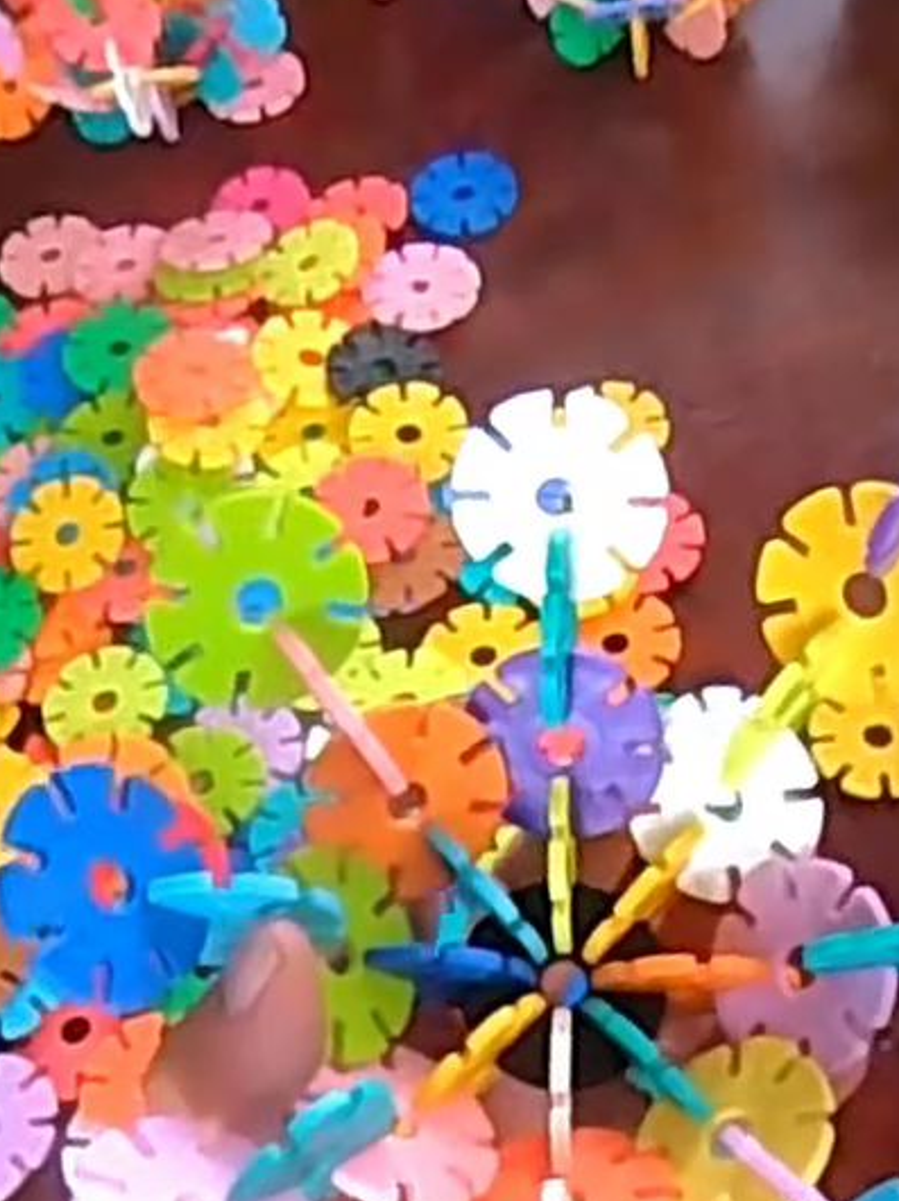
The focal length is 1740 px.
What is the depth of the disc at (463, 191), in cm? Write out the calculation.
Edges: (407, 196), (519, 196)
Physical size ≈ 3.4 cm
Apparent size = 519 − 407 = 112 px
Distance = focal length × physical size ÷ apparent size = 1740 × 3.4 ÷ 112 = 52.8 cm
